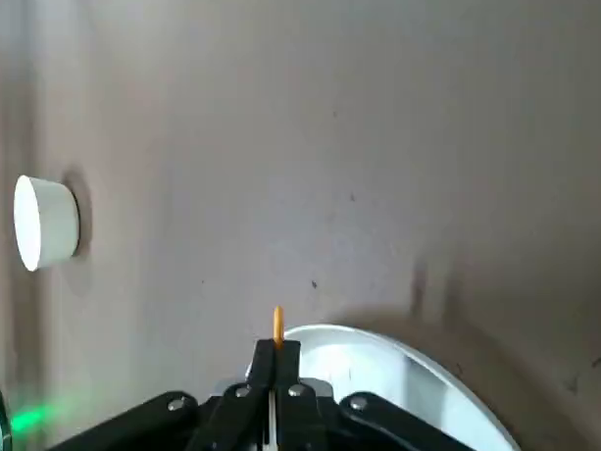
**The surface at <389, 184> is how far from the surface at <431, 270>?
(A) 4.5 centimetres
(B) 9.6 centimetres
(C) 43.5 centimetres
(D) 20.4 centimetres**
(A)

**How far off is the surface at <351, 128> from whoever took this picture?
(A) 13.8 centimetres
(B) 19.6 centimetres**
(B)

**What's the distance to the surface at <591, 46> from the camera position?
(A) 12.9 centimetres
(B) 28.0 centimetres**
(A)

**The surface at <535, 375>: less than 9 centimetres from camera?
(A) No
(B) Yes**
(A)

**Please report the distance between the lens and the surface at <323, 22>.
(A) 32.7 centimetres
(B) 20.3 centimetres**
(B)

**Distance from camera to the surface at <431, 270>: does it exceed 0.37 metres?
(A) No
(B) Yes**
(A)

